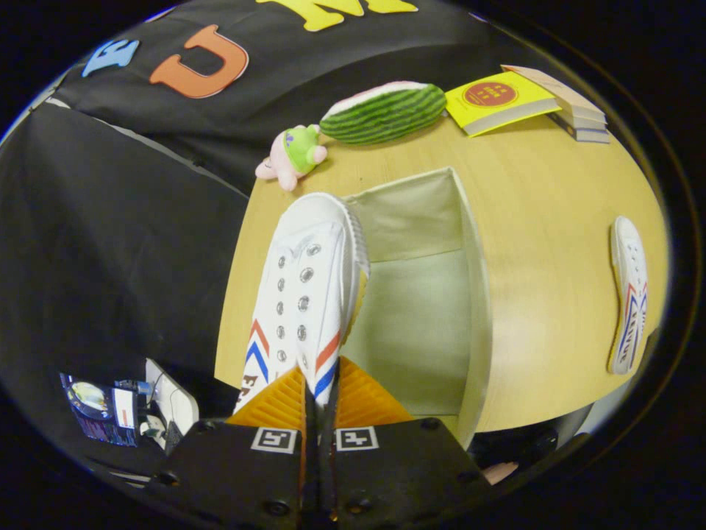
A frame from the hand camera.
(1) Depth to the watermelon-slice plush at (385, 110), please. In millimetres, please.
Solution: About 364 millimetres from the camera.
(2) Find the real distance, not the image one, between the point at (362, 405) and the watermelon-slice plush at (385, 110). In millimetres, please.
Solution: Around 503 millimetres, point to point.
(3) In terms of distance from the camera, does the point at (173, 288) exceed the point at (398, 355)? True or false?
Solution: True
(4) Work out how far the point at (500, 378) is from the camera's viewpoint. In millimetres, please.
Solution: The point at (500, 378) sits about 224 millimetres away.
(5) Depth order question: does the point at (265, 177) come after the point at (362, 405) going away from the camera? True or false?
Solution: True
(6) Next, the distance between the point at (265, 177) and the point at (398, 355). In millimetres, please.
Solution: Somewhere around 624 millimetres.
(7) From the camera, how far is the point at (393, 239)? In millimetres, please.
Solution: Maybe 295 millimetres.
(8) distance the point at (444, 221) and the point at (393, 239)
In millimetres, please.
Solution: That's roughly 71 millimetres.
